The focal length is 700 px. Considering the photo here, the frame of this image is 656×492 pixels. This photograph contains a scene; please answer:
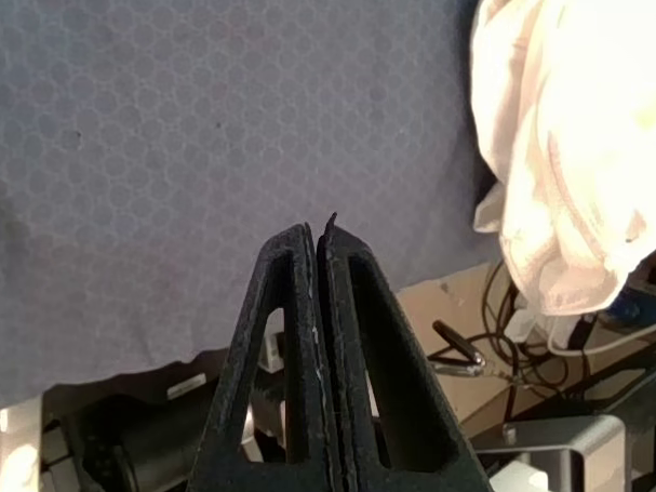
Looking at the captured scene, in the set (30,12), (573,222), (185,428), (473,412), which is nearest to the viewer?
(30,12)

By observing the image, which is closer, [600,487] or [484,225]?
[484,225]

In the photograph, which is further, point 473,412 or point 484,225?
point 473,412

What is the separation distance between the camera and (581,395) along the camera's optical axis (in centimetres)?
54.0

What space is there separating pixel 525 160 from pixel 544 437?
26.4 centimetres

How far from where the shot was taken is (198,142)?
21.0 centimetres

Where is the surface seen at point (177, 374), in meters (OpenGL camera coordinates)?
(-0.153, -0.130, -0.693)

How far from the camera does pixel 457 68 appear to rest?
0.910 feet

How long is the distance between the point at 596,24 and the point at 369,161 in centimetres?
10.4

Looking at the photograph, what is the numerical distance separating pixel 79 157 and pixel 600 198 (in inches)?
8.30

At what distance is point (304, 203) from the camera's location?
0.827ft

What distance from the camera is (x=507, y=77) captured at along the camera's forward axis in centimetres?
28.4

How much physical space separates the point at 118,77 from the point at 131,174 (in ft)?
0.09

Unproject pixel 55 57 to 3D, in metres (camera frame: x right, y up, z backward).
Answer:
(-0.068, 0.047, -0.170)

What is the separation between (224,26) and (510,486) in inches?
14.09

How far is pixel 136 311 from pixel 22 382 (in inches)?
1.69

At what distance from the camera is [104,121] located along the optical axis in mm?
186

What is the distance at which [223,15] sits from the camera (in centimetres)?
20.0

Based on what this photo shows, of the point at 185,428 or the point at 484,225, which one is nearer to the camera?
the point at 484,225

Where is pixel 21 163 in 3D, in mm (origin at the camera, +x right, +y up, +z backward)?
(-79, 21, -173)

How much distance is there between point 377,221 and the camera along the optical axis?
11.29 inches

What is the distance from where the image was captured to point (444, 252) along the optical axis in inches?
13.34

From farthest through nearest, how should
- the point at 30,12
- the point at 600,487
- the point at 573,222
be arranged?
the point at 600,487
the point at 573,222
the point at 30,12
